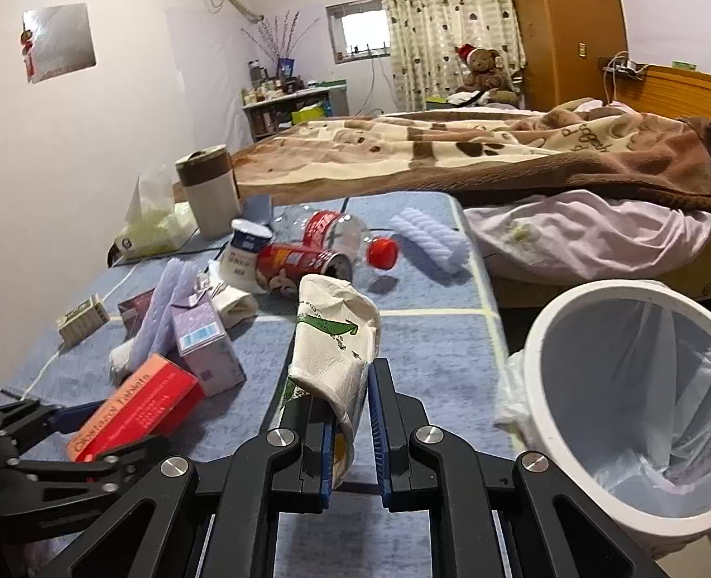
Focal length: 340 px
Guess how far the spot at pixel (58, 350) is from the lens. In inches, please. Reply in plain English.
In this image, the depth of the spot at pixel (58, 350) is roughly 12.3 inches.
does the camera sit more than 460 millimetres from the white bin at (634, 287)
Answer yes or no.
No
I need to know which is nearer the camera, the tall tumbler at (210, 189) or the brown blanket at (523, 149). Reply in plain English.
For the tall tumbler at (210, 189) versus the brown blanket at (523, 149), closer to the camera is the tall tumbler.
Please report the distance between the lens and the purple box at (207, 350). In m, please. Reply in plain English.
The purple box at (207, 350) appears at a camera distance of 0.220 metres.
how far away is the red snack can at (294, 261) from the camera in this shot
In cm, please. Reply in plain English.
The camera sees the red snack can at (294, 261) at a depth of 30.0 centimetres.
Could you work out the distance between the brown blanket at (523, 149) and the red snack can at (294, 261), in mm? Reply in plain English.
The red snack can at (294, 261) lies at a distance from the brown blanket at (523, 149) of about 824 millimetres.
